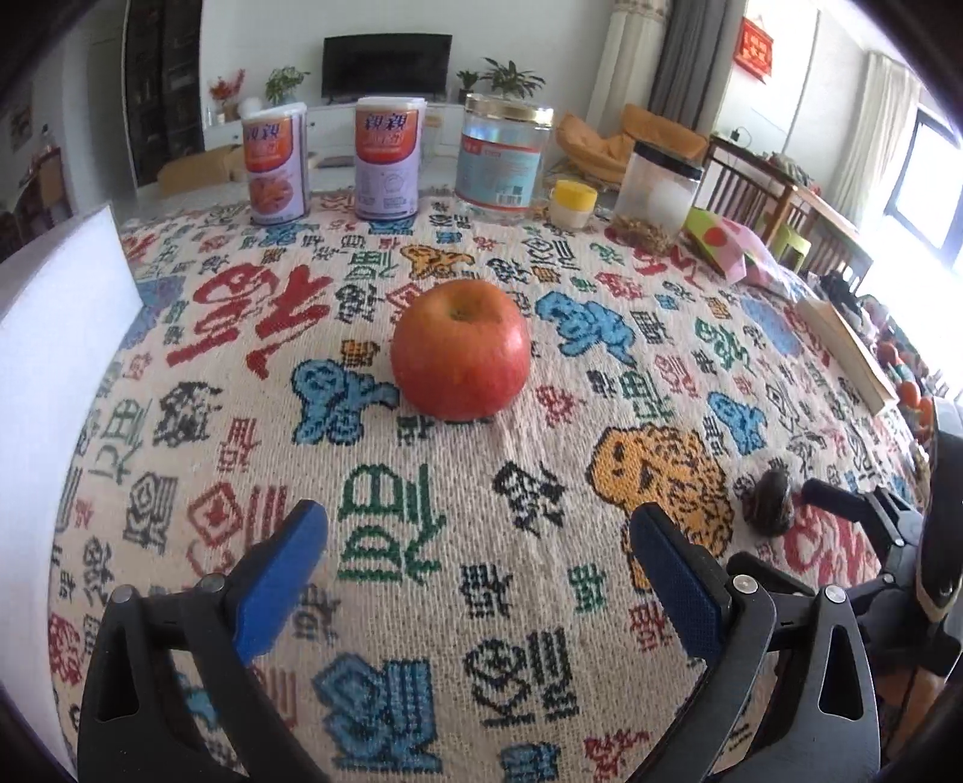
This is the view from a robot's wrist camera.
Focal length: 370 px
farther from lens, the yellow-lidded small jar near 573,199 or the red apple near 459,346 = The yellow-lidded small jar.
